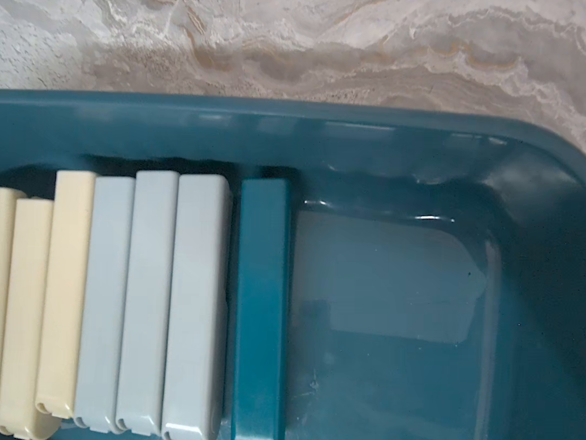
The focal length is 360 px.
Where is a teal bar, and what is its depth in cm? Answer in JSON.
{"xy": [262, 298], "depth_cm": 19.1}
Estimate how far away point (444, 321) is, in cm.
20.2
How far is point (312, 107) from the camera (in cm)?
16.1
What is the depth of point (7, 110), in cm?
19.6
